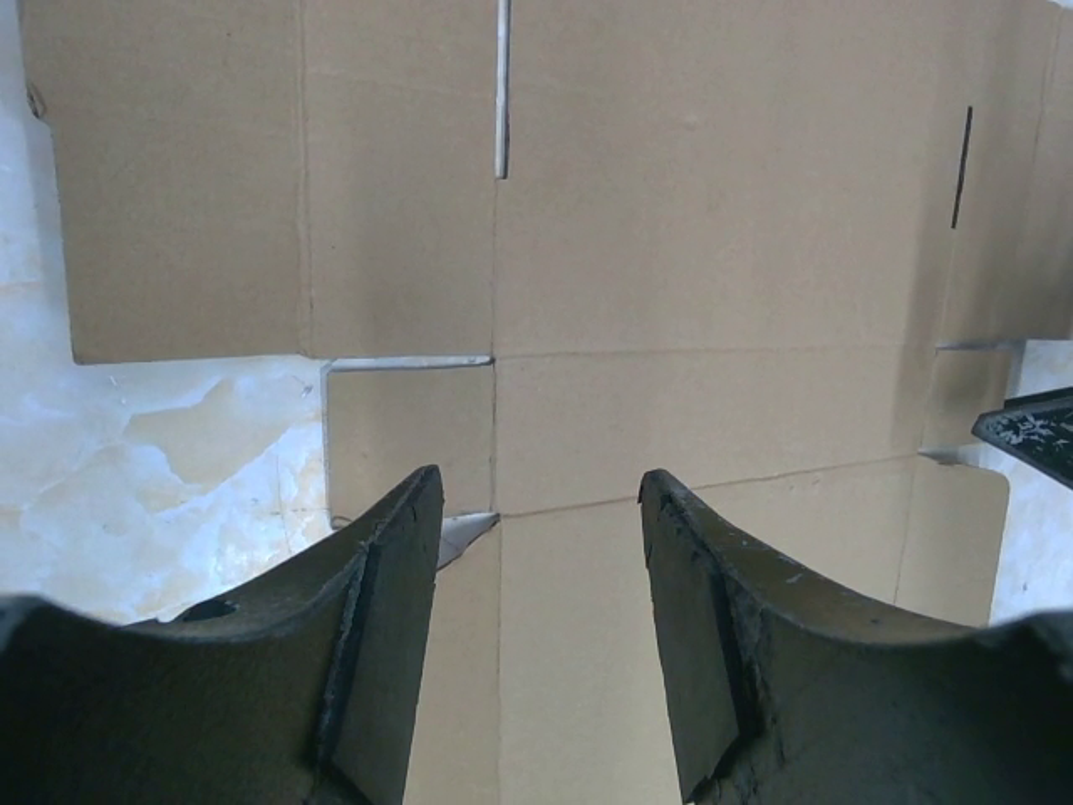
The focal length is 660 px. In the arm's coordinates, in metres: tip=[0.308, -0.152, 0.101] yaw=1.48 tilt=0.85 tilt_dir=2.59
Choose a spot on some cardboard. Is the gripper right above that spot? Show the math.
Cardboard: pixel (721, 252)
Going straight down, the gripper lands at: (438, 428)
Offset right in the picture ≈ 0.124 m
Offset up in the picture ≈ 0.063 m
Picture right, in the arm's axes = (cos(yaw), sin(yaw)) = (cos(1.48), sin(1.48)) = (0.091, 0.996)
Picture up, in the arm's axes = (-sin(yaw), cos(yaw)) = (-0.996, 0.091)
Move = offset right × picture right + offset up × picture up = 0.124 × (0.091, 0.996) + 0.063 × (-0.996, 0.091) = (-0.051, 0.129) m
New position = tip + move = (0.308, -0.152) + (-0.051, 0.129) = (0.257, -0.023) m
Length of the move = √((-0.051)² + 0.129²) = 0.139 m
Lined up (within 0.02 m)? 0.139 ≥ 0.02, so no
